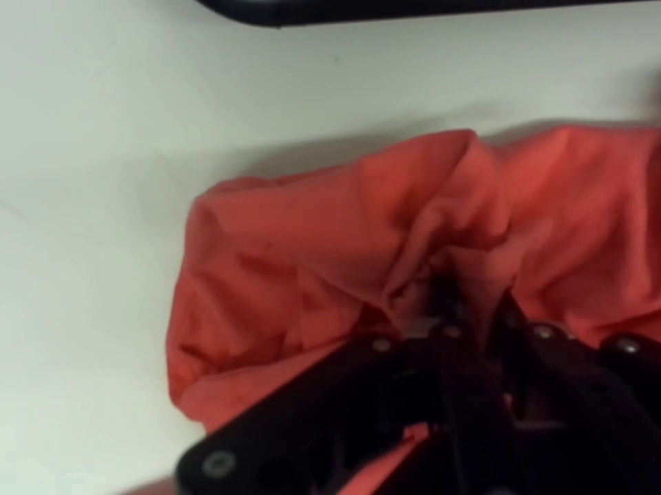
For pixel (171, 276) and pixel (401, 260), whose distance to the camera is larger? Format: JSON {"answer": "pixel (171, 276)"}
